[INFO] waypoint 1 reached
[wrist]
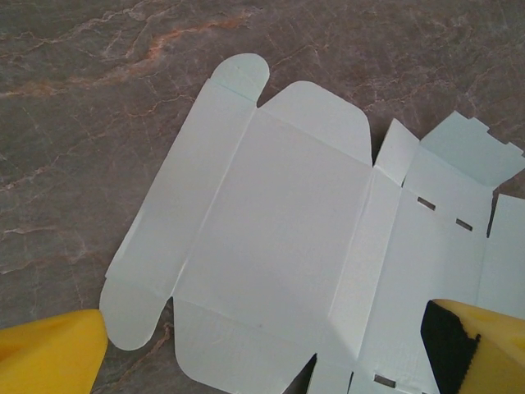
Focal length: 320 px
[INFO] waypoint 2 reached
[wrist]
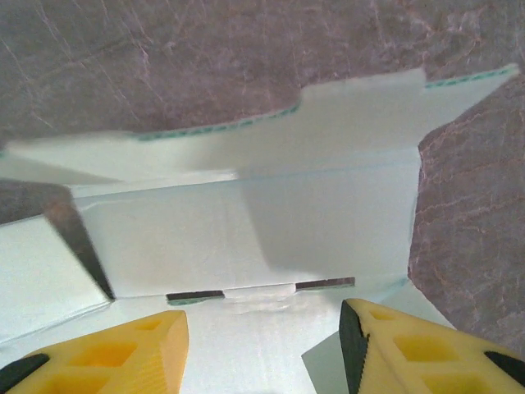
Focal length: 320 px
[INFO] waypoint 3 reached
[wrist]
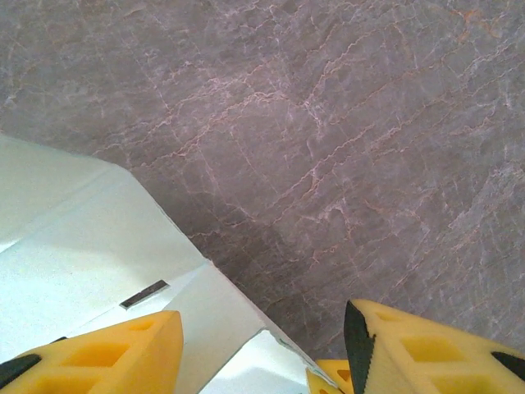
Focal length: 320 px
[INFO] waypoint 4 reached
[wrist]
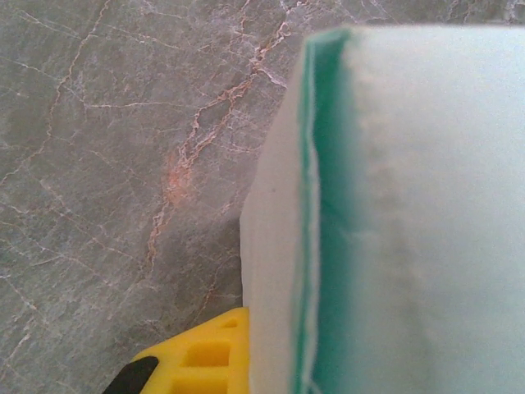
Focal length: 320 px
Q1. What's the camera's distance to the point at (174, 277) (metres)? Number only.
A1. 0.118

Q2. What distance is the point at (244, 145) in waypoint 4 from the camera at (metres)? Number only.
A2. 0.132

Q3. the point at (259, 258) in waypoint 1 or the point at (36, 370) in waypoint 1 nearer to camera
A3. point at (36, 370) in waypoint 1

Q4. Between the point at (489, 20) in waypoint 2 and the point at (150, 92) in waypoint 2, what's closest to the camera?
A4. point at (150, 92) in waypoint 2

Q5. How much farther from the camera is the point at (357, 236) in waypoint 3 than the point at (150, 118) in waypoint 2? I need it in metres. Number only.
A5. 0.084

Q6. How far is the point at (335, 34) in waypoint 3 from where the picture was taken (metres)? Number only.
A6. 0.207

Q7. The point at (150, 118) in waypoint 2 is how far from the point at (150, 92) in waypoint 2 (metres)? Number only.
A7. 0.012

